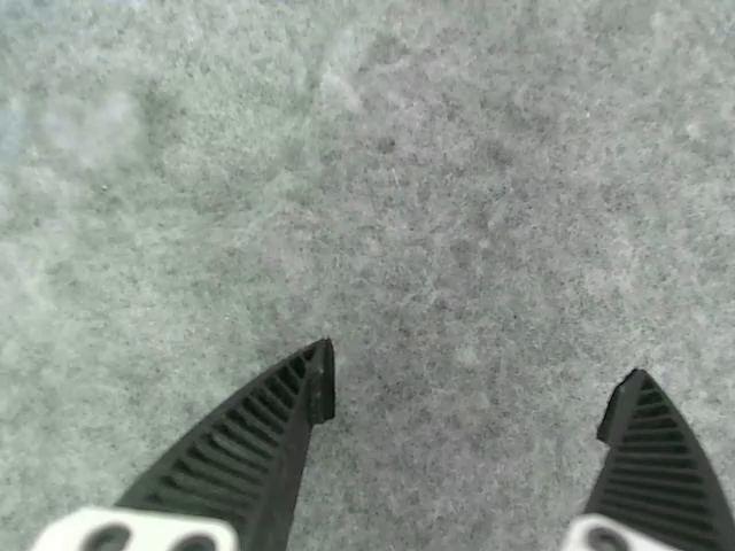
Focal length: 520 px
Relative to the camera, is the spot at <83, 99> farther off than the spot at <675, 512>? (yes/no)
yes

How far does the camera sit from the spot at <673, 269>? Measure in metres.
0.147 meters

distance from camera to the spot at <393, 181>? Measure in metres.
0.139 meters

